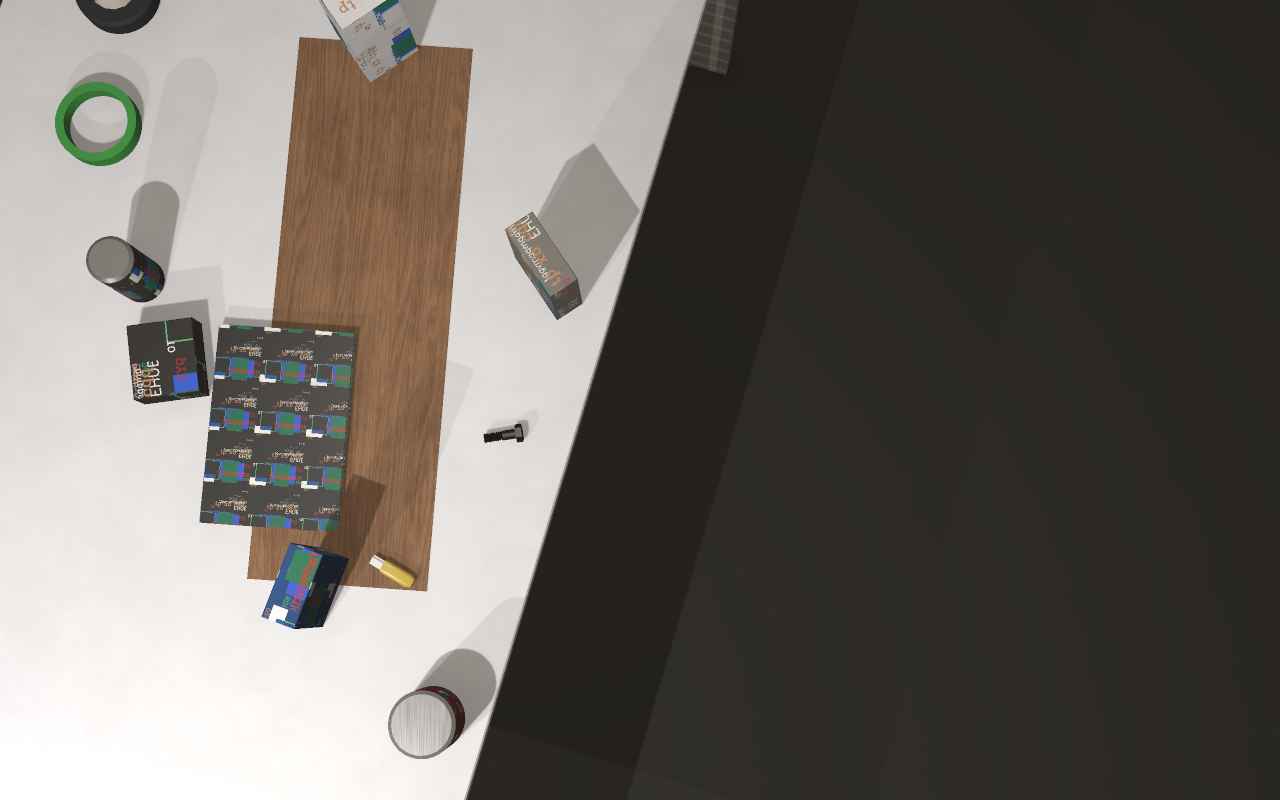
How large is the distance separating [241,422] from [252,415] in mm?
15

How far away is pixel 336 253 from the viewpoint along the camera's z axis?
204.2 cm

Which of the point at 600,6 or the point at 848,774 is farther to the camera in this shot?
the point at 848,774

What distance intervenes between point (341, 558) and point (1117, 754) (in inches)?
60.51

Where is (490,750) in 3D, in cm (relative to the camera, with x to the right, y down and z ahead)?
(-25.2, 59.0, 289.2)

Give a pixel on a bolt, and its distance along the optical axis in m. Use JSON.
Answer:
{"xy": [506, 434], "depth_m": 2.002}

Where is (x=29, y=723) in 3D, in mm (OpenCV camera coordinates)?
(-703, 373, 1978)

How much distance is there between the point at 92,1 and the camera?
204.3 cm

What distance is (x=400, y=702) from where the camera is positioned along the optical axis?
1.873 meters

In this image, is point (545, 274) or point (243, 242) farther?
point (243, 242)

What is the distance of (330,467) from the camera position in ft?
6.546

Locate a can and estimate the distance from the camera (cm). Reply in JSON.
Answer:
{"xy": [426, 722], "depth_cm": 187.0}

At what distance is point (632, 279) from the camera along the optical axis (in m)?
2.986

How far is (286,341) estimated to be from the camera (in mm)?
2013

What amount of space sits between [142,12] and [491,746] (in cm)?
138.9

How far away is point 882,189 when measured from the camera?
300.4 centimetres

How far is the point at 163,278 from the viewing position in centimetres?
202.9

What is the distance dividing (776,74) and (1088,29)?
0.559 metres

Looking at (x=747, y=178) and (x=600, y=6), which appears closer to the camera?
(x=600, y=6)
